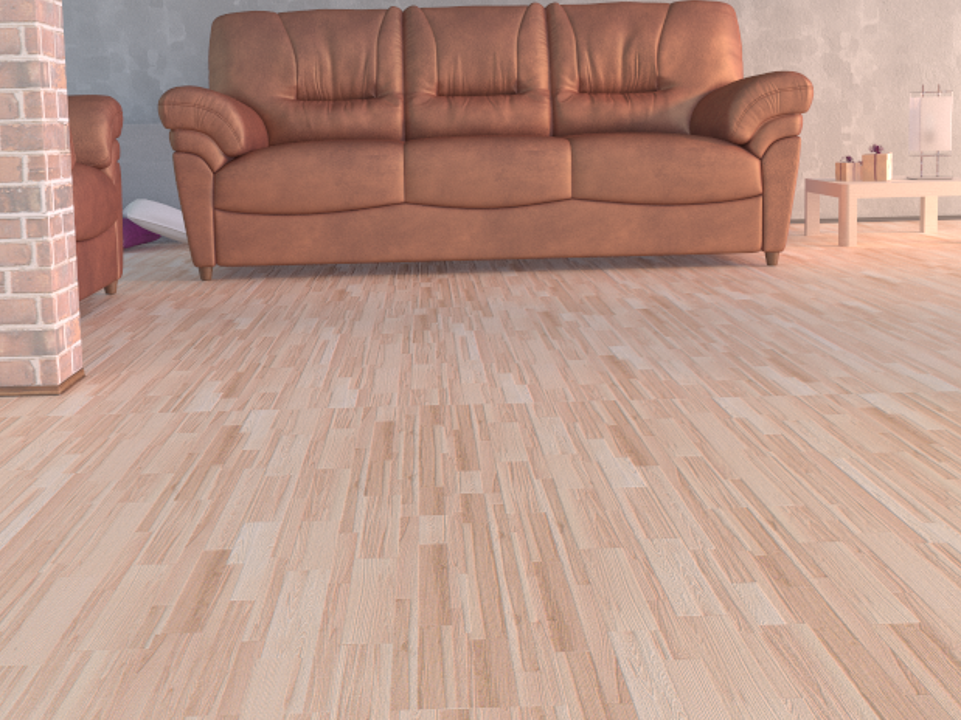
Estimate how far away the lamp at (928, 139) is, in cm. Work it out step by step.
Opposite edges: (940, 92), (936, 176)
Physical size ≈ 33.6 cm
Apparent size = √((940 - 936)² + (176 - 92)²) = 84 px
Focal length ≈ 1380 px
Depth = focal length · physical size / apparent size = 1380 · 33.6 / 84 = 552.0 cm
